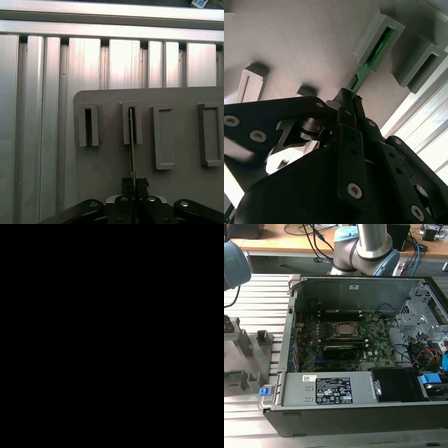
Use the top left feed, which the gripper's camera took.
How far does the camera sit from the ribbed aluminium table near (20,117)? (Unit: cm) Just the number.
18.3
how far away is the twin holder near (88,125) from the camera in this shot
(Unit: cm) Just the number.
16.7
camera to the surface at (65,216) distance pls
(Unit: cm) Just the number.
9.5
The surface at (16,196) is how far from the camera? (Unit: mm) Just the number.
178
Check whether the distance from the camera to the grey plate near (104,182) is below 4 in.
No.
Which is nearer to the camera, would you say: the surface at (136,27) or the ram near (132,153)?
ram near (132,153)
